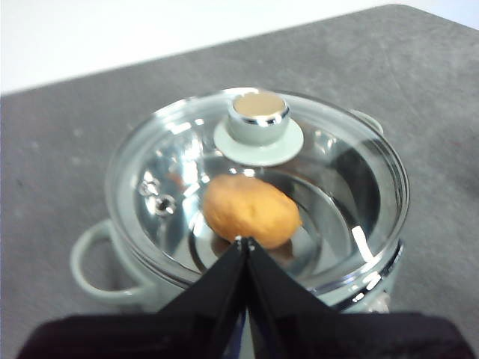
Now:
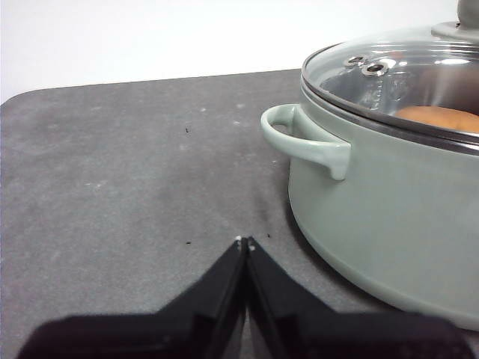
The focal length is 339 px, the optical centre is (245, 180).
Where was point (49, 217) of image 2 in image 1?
out of view
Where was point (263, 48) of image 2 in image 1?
[93, 48]
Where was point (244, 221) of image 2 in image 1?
[95, 300]
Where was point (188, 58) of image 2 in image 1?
[5, 72]
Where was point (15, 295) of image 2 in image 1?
out of view
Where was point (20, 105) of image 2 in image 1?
out of view
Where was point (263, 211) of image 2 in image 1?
[113, 282]
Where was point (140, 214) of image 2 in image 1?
out of view
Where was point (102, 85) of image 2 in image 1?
out of view
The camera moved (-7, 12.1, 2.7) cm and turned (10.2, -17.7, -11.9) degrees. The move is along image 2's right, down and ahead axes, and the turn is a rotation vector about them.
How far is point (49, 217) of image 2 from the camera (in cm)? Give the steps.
Match in image 1: out of view, so can't triangulate
Estimated depth ~ 34.0 cm
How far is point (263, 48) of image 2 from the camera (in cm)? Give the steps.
Match in image 1: (93, 48)
Lens distortion: small
Corrected for the turn = (93, 48) rotated by (-10.2, 17.7, 11.9) degrees = (231, 106)
Disparity in y = 106 - 48 = 58 px
Pixels from centre = 106 - 180 = -74 px
Depth = (focal length * move down - pixels from centre * move ahead) / disparity = (339 * 12.1 - (-74) * 2.7) / 58 = (4101.9 - (-199.8)) / 58 = 4301.7 / 58 = 74.2 cm
